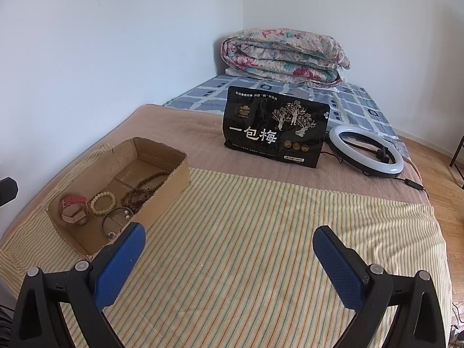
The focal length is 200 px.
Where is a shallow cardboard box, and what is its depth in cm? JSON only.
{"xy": [137, 158], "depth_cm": 44.9}
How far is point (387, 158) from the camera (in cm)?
43.5
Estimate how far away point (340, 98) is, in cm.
90.9
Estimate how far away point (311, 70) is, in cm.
97.6
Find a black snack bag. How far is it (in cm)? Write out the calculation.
Position in the image: (272, 125)
Opposite edges: (266, 157), (280, 94)
Span in the image = sqrt((280 - 266)^2 + (157 - 94)^2) = 65 px
Real span ≈ 14.6 cm
Depth = focal length * real span / span in the image = 200 * 14.6 / 65 = 44.9 cm
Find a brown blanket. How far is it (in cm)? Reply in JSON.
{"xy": [195, 133], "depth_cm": 56.3}
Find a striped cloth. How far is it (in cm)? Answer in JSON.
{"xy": [228, 281], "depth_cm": 24.5}
